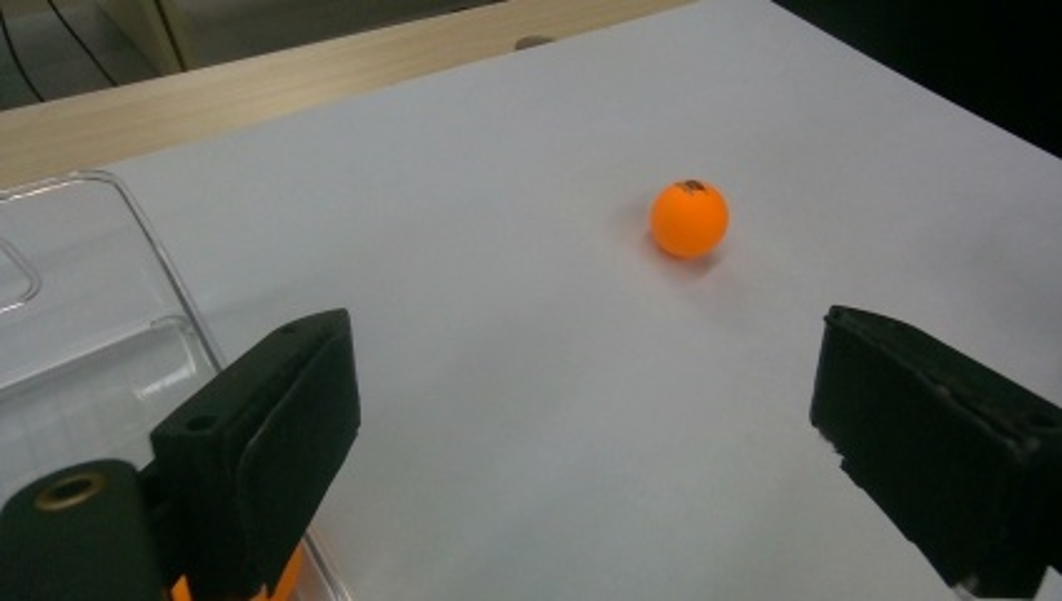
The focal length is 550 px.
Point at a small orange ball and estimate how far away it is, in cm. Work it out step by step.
Location: (687, 216)
Edge pixels: (652, 219), (727, 219)
Apparent span = 727 - 652 = 75 px
True span: about 3.7 cm
Distance = focal length * true span / apparent span = 550 * 3.7 / 75 = 27.1 cm
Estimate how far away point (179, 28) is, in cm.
127.5
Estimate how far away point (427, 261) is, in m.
0.270
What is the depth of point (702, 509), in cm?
21.4
